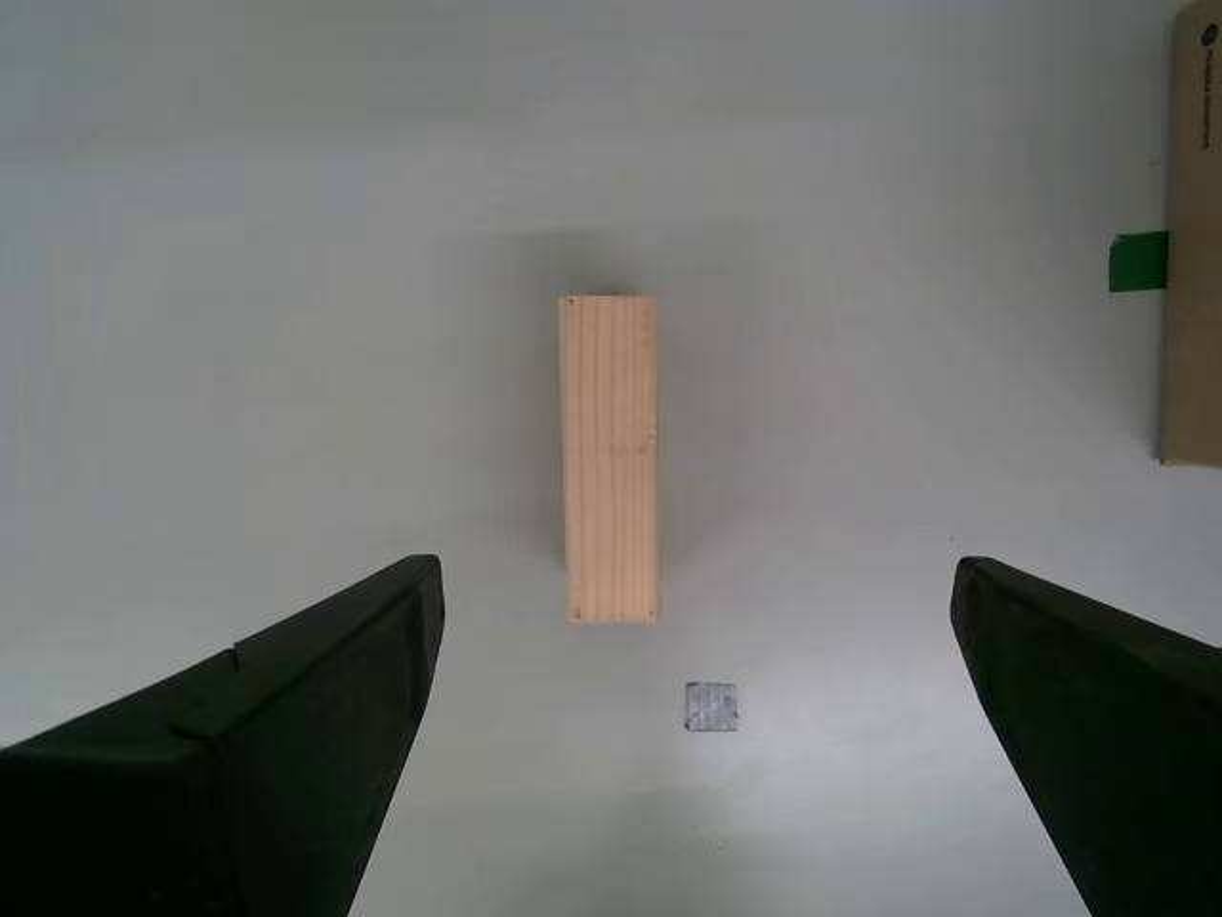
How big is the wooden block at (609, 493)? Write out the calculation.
True span ≈ 12.2 cm
Edges: (607, 296), (611, 621)
Apparent span = √((611 - 607)² + (621 - 296)²) = 325 px
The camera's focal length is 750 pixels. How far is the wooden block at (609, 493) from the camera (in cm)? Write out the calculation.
Distance from the camera = focal length × true span / apparent span = 750 × 12.2 / 325 = 28.2 cm
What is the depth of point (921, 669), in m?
0.35
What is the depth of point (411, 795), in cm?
36.6
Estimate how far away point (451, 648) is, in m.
0.36
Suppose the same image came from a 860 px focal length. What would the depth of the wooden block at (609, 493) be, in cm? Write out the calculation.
Distance from the camera = focal length × true span / apparent span = 860 × 12.2 / 325 = 32.3 cm
